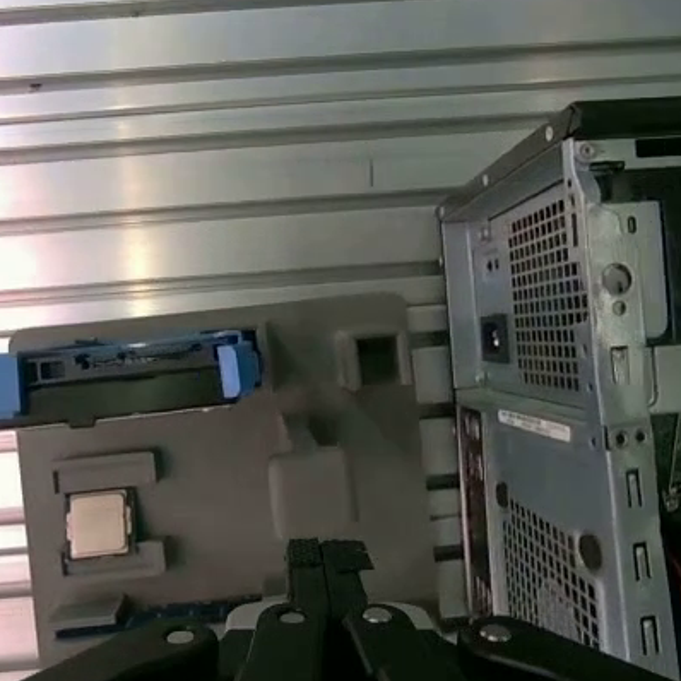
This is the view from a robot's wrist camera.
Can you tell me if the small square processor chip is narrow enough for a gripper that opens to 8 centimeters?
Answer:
Yes
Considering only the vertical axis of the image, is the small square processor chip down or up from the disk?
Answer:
down
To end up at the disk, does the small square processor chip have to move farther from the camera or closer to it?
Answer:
closer
